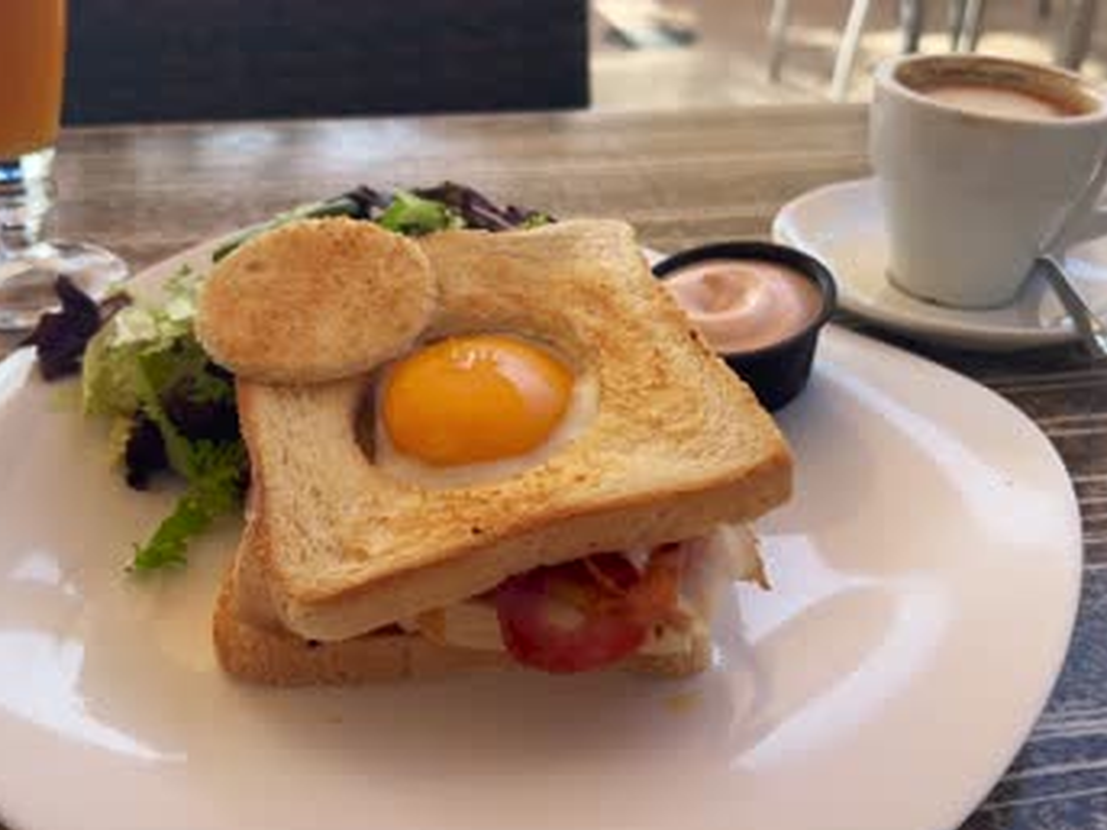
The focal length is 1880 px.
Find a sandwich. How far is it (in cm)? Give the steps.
Pixel: (476, 460)
Opposite edges: (243, 415), (785, 498)
Size in the image = √((785 − 243)² + (498 − 415)²) = 548 px
Physical size ≈ 13.2 cm
Depth = focal length × physical size / size in the image = 1880 × 13.2 / 548 = 45.3 cm
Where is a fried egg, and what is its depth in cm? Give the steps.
Pixel: (479, 408)
Opposite edges: (375, 427), (595, 385)
Size in the image = √((595 − 375)² + (427 − 385)²) = 224 px
Physical size ≈ 5.5 cm
Depth = focal length × physical size / size in the image = 1880 × 5.5 / 224 = 46.2 cm
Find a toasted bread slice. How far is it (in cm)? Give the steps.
Pixel: (534, 515)
Opposite edges: (243, 553), (714, 360)
Size in the image = √((714 − 243)² + (553 − 360)²) = 509 px
Physical size ≈ 12.0 cm
Depth = focal length × physical size / size in the image = 1880 × 12.0 / 509 = 44.3 cm
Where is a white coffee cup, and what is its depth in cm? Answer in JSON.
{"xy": [998, 172], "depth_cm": 57.3}
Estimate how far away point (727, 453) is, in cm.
44.3
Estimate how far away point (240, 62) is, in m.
0.813
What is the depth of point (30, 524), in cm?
46.9
